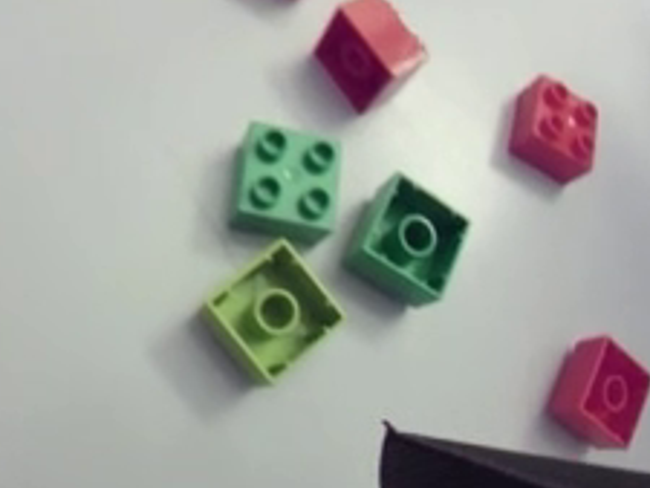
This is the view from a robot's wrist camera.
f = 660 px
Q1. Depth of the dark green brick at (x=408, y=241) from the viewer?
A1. 23cm from the camera.

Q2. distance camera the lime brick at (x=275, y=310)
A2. Looks like 20cm.

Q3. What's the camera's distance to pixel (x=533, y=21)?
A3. Looks like 29cm.

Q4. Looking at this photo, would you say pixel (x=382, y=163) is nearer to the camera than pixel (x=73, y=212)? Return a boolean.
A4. False

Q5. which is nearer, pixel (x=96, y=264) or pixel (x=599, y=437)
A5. I'd say pixel (x=96, y=264).

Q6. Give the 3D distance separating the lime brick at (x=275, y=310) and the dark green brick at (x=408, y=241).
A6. I get 5cm.

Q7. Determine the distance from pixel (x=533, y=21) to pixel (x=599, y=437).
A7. ~18cm

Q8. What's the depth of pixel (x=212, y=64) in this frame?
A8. That's 23cm.

